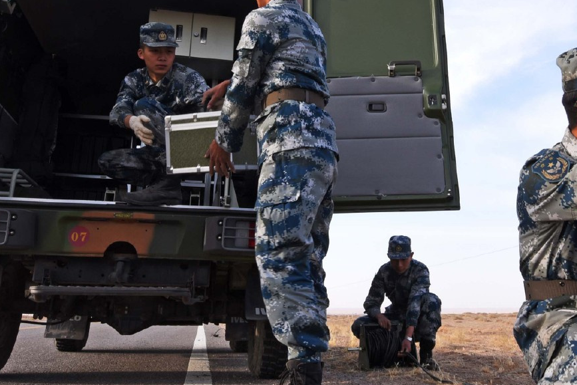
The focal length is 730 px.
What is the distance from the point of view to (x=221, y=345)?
9591 mm

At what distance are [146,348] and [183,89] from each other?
4561 millimetres

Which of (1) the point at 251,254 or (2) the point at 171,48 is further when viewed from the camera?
(2) the point at 171,48

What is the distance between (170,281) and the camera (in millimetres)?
4100

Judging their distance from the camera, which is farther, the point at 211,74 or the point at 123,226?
the point at 211,74

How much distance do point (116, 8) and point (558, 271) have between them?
4.82 metres

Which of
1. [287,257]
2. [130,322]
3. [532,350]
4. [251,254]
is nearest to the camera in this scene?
[532,350]

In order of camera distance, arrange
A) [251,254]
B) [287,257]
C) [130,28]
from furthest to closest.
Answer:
[130,28]
[251,254]
[287,257]

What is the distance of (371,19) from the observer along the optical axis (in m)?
5.39

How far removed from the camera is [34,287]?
3.95m

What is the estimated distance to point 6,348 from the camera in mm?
4817

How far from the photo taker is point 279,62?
127 inches

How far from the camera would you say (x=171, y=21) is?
6.20 metres

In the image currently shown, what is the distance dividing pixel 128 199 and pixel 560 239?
2540 mm

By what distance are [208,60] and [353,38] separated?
141 centimetres

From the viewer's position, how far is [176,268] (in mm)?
4141

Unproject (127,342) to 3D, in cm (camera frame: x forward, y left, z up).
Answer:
(1074, 226, -209)

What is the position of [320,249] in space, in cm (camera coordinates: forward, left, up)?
(326, -14, -25)

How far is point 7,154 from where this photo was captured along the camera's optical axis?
5725 mm

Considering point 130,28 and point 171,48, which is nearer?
point 171,48

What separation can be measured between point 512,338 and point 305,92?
13.3 m

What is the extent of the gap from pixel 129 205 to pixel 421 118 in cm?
217

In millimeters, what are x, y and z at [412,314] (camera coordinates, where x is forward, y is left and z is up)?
(7230, -1223, -1181)
